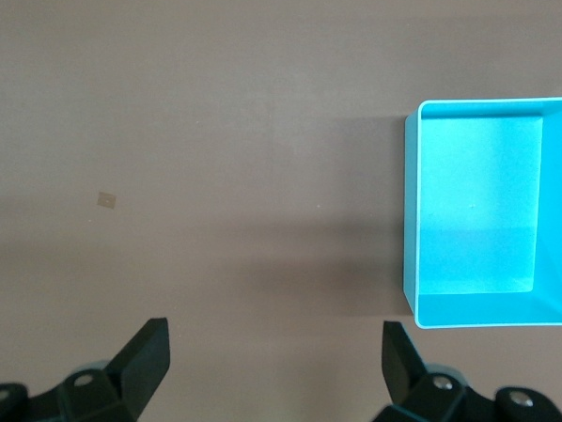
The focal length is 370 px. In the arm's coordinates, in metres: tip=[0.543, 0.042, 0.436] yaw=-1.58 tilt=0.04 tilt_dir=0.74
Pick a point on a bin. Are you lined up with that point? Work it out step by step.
Bin: pixel (411, 214)
Going straight down, the gripper lands at: (300, 210)
Error right in the image ≈ 0.166 m
Error up in the image ≈ -0.002 m
Image right, in the arm's axes = (cos(yaw), sin(yaw)) = (cos(-1.58), sin(-1.58)) = (-0.009, -1.000)
Image up, in the arm's axes = (-sin(yaw), cos(yaw)) = (1.000, -0.009)
Move = error right × image right + error up × image up = 0.166 × (-0.009, -1.000) + (-0.002) × (1.000, -0.009) = (-0.003, -0.166) m
Goal = tip + move = (0.543, 0.042) + (-0.003, -0.166) = (0.540, -0.124) m
Distance to move = √((-0.003)² + (-0.166)²) = 0.166 m
Lined up (within 0.02 m)? 0.166 ≥ 0.02, so no
